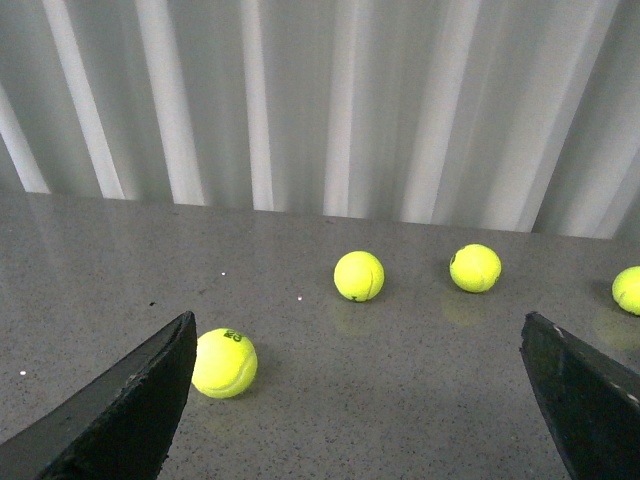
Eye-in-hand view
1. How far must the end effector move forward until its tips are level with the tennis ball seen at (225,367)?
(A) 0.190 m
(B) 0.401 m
A
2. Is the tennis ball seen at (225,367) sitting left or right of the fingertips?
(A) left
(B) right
A
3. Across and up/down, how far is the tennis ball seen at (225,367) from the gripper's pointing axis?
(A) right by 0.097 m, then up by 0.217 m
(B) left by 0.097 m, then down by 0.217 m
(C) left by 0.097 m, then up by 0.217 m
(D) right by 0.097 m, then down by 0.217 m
B
